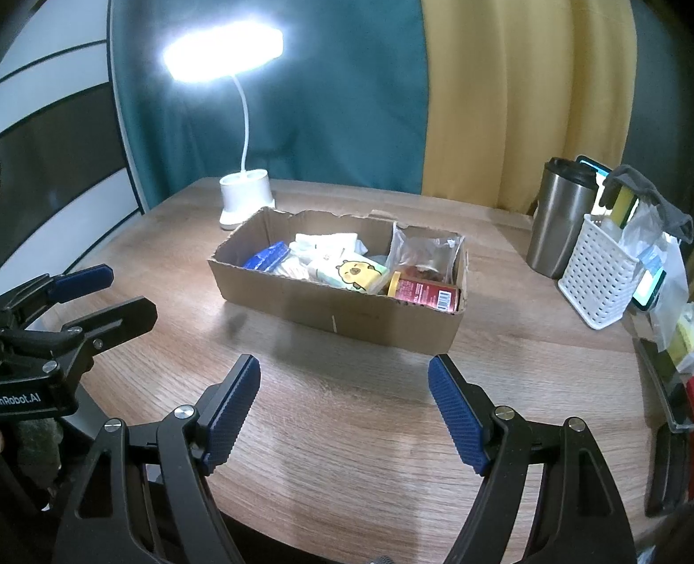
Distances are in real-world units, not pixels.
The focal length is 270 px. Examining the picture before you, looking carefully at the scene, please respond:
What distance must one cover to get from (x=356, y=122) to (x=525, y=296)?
0.424 m

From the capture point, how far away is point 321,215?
1.060 feet

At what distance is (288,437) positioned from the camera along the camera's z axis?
7.46 inches

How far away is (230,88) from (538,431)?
0.705 m

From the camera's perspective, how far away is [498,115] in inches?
13.91

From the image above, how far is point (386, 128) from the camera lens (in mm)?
458

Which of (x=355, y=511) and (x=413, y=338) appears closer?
(x=355, y=511)

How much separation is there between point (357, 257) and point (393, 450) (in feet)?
0.574

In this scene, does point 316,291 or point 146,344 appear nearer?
point 316,291

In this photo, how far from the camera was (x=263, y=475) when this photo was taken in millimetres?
162

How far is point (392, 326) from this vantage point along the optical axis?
230mm

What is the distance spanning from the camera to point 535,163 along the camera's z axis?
413 millimetres

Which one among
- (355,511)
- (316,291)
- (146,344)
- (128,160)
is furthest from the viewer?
(128,160)

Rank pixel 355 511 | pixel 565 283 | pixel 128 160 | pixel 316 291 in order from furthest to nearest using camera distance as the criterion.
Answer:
pixel 128 160
pixel 565 283
pixel 316 291
pixel 355 511

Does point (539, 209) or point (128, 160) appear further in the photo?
point (128, 160)

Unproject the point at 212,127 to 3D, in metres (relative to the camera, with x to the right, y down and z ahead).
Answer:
(-0.335, -0.386, 0.543)

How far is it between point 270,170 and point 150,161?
1.086 feet

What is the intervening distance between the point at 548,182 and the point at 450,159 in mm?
227

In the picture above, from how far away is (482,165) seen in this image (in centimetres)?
43.8

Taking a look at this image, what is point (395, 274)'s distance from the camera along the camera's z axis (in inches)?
9.66

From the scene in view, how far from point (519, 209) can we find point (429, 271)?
388mm

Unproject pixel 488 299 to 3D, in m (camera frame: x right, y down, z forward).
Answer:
(0.171, 0.021, 0.299)

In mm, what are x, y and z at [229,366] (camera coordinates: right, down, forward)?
(-114, 82, 240)
